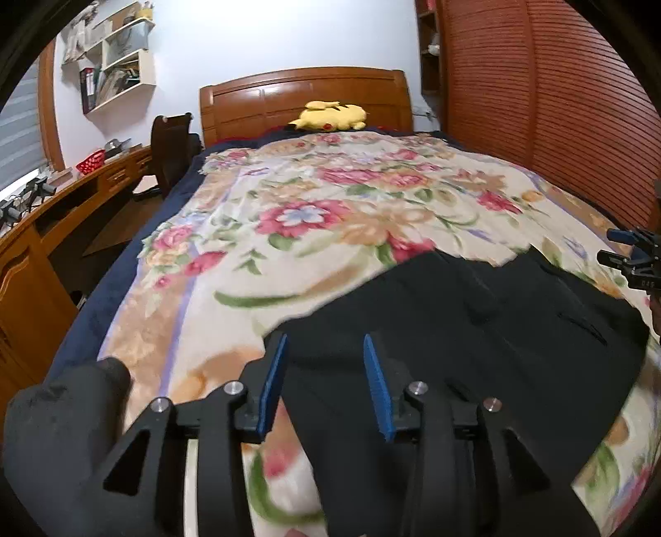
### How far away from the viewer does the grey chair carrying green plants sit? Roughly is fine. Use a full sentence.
The camera can't see the grey chair carrying green plants from here.

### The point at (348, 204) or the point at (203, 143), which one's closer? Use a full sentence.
Comparing the point at (203, 143) and the point at (348, 204), the smaller distance from the camera belongs to the point at (348, 204).

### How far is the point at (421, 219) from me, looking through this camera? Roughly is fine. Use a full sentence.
The point at (421, 219) has a depth from the camera of 50 cm.

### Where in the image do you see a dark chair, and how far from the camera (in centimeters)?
(170, 149), 87 cm

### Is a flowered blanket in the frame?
Yes.

